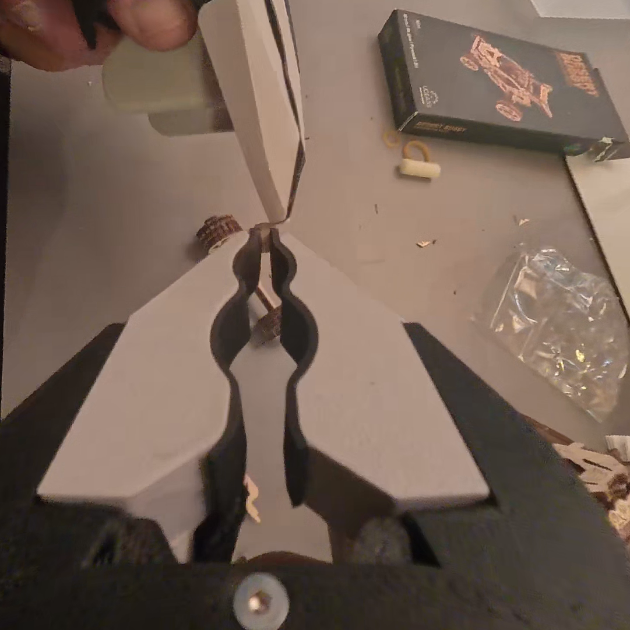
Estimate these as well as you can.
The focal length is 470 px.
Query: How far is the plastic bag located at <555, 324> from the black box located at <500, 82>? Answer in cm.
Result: Roughly 17.8cm
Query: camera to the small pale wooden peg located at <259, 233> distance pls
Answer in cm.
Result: Roughly 13.0cm
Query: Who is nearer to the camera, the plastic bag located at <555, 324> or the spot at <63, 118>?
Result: The spot at <63, 118>
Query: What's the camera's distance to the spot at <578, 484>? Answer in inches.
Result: Roughly 2.9in
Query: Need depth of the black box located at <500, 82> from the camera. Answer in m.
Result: Roughly 0.344m
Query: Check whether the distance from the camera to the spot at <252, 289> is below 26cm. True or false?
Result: True
